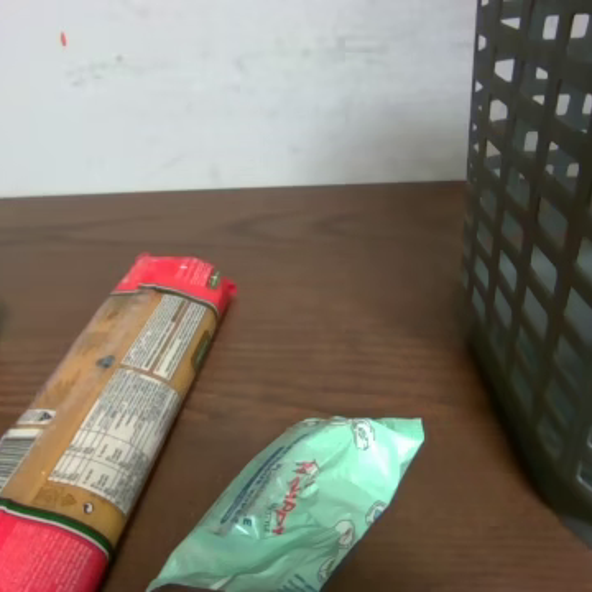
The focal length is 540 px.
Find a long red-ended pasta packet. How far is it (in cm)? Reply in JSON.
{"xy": [69, 461], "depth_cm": 26.7}
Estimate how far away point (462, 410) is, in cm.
32.3
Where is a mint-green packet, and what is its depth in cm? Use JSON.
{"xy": [308, 495], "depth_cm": 22.6}
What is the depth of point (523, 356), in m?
0.271
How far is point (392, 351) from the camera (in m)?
0.370
